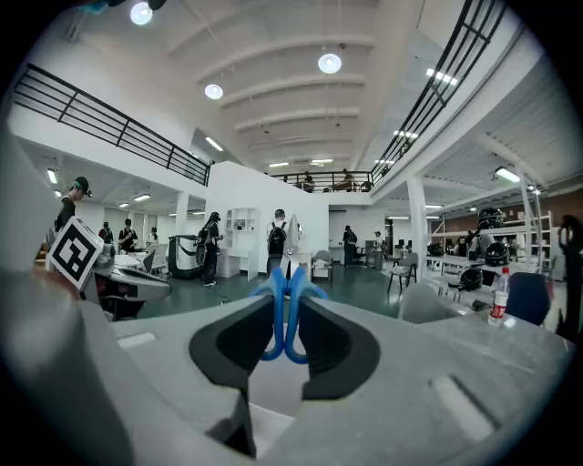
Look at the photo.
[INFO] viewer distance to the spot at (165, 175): 9.0 feet
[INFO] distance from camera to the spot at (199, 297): 6.7 feet
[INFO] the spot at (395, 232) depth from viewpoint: 14.5 feet
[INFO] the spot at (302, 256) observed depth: 10.0 feet
